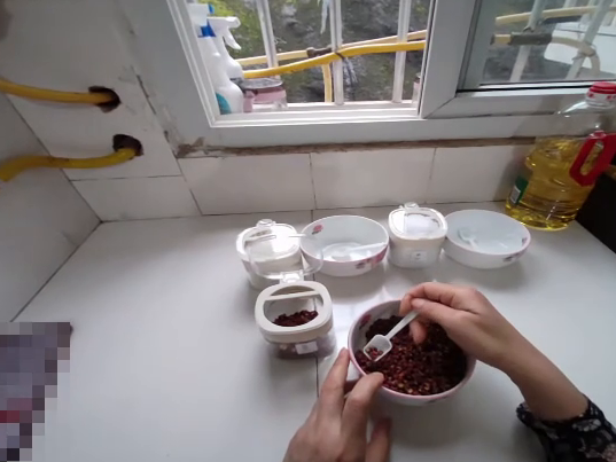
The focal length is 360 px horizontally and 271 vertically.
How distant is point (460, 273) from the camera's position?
0.49 m

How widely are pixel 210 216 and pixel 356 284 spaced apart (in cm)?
31.0

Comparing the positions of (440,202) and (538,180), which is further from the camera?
(440,202)

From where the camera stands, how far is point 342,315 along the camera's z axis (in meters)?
0.47

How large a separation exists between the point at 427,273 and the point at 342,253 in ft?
0.42

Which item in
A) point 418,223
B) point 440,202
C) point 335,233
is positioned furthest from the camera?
point 440,202

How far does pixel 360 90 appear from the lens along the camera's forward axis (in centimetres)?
706.0

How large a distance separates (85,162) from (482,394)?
60.8cm

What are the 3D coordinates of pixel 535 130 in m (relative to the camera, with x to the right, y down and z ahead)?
(0.377, -0.220, 0.535)

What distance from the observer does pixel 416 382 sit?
1.104 feet

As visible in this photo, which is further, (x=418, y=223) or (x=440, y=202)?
(x=440, y=202)

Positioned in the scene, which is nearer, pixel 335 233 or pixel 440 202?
pixel 335 233

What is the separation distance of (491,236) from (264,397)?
1.279 ft

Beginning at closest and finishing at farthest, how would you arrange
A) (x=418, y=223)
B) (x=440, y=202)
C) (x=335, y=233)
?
(x=418, y=223), (x=335, y=233), (x=440, y=202)

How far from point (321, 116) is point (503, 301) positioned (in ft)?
1.45

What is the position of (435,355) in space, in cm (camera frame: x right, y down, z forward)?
(12.3, 15.7, 34.9)

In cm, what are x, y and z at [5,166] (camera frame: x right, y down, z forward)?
(-36.0, -10.6, 47.9)

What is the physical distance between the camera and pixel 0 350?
15.70 inches

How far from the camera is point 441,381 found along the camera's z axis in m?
0.33

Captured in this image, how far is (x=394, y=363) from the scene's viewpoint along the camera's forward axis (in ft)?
1.19

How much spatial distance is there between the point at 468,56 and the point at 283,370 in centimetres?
58.9

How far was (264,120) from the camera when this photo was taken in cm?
55.7

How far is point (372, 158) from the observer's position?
550 millimetres
